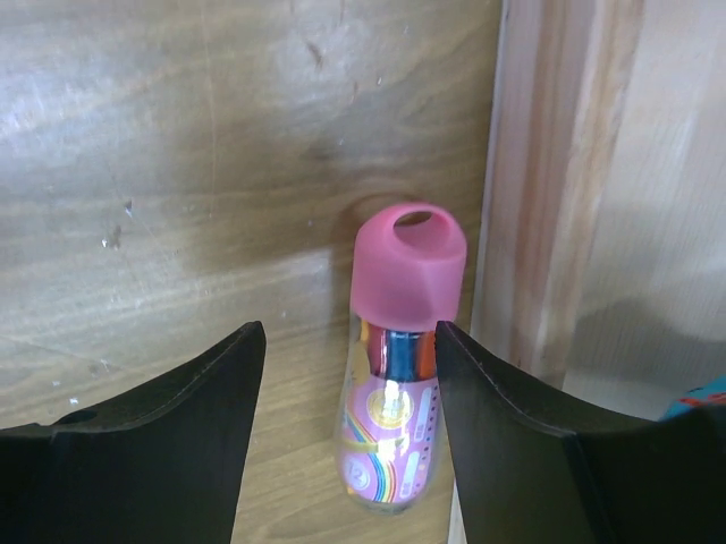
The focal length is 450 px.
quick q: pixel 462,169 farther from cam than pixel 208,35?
Yes

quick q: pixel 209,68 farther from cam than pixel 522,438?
Yes

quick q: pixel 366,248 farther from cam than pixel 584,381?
No

